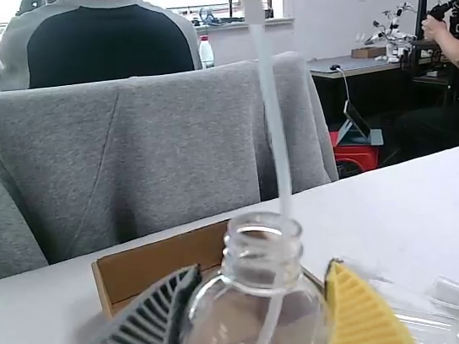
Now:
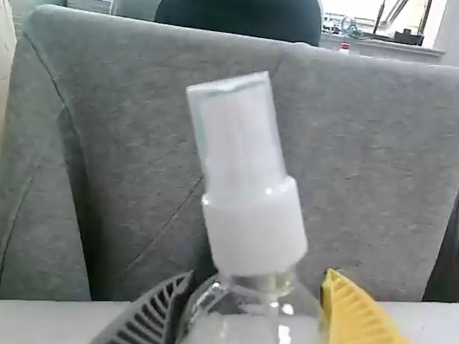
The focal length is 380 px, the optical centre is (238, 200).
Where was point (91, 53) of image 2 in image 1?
[3, 119]
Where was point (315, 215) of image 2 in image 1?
[171, 173]
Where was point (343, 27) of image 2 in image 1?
[202, 18]
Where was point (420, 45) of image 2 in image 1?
[272, 17]
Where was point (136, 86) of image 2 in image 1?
[37, 130]
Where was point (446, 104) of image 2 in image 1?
[222, 89]
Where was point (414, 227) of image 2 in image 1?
[233, 162]
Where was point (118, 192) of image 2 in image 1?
[47, 197]
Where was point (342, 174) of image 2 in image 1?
[178, 145]
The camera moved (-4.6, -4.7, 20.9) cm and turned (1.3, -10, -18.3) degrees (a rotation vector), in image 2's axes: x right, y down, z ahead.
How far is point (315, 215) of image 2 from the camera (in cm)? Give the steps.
In image 1: (171, 173)
Lens distortion: small
With the camera's turn undone = (171, 173) rotated by (-1.3, 10, 18.3) degrees = (247, 173)
Shift in x = 247 - 315 = -68 px
Pixels from centre = 247 - 238 = 9 px
Depth = (focal length * move right - pixels from centre * move ahead) / shift = (380 * (-4.6) - 9 * 20.9) / (-68) = (-1748 - 188.1) / (-68) = -1936.1 / (-68) = 28.5 cm
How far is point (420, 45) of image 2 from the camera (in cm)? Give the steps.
In image 1: (272, 17)
Lens distortion: small
With the camera's turn undone = (272, 17) rotated by (-1.3, 10, 18.3) degrees = (396, 51)
Shift in x = 396 - 420 = -24 px
Pixels from centre = 396 - 238 = 158 px
Depth = (focal length * move right - pixels from centre * move ahead) / shift = (380 * (-4.6) - 158 * 20.9) / (-24) = (-1748 - 3302.2) / (-24) = -5050.2 / (-24) = 210.4 cm
